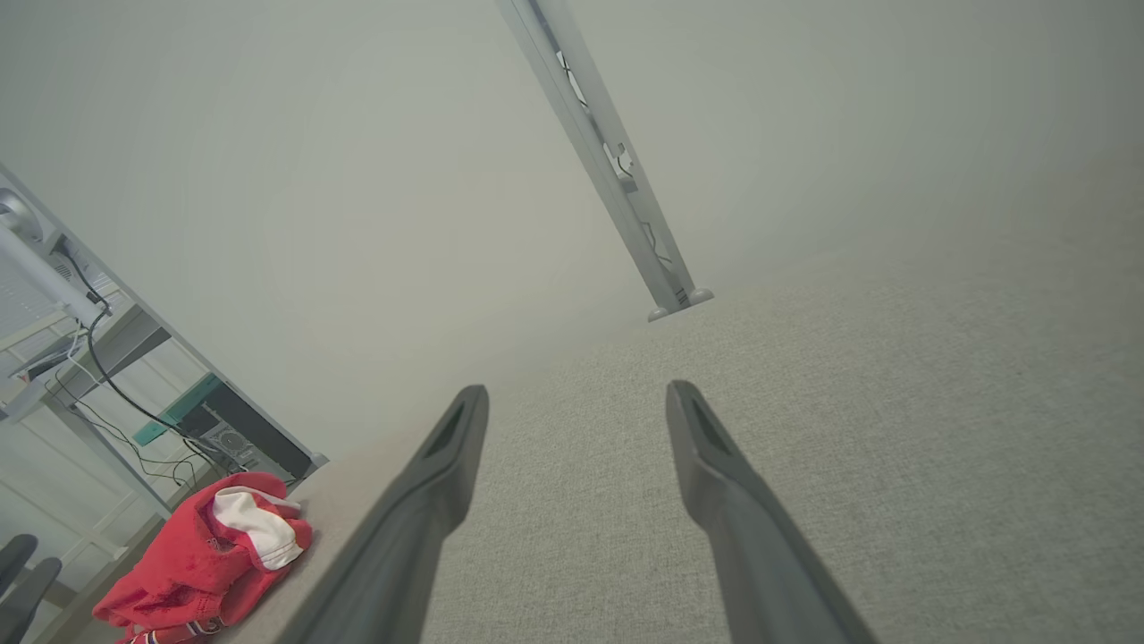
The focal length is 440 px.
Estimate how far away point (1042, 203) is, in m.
0.292
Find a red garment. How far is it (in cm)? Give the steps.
Location: (228, 544)
Endpoints: (163, 527), (250, 610)
Apparent size = sqrt((250 - 163)^2 + (610 - 527)^2) = 120 px
Actual size ≈ 11.3 cm
Distance = focal length * actual size / apparent size = 440 * 11.3 / 120 = 41.4 cm
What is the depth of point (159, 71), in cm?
64.0
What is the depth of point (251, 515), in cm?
41.8
